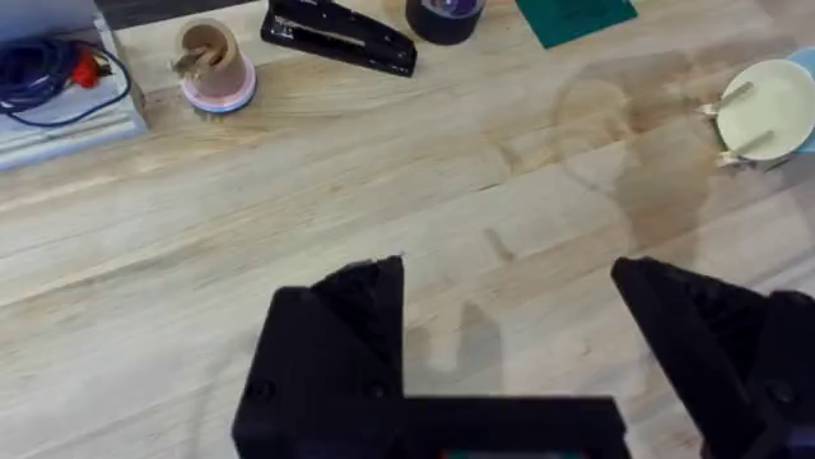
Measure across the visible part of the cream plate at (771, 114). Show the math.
Real span ≈ 11.4 cm
Edge pixels: (765, 61), (765, 160)
Apparent span = 160 - 61 = 99 px
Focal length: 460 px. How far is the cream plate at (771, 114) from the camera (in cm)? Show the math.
Depth = focal length * real span / apparent span = 460 * 11.4 / 99 = 53.0 cm
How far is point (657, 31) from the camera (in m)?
0.649
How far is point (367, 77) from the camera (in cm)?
55.8
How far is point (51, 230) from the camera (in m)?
0.456
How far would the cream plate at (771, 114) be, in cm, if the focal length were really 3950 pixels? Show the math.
Depth = focal length * real span / apparent span = 3950 * 11.4 / 99 = 454.8 cm
